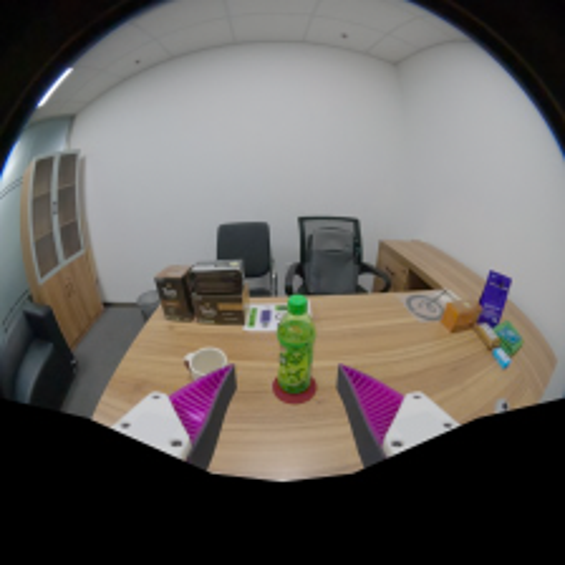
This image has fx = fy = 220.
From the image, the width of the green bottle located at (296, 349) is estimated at 5.2 cm.
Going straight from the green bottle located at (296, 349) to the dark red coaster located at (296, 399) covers 12.7 cm.
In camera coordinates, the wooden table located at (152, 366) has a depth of 43.3 cm.
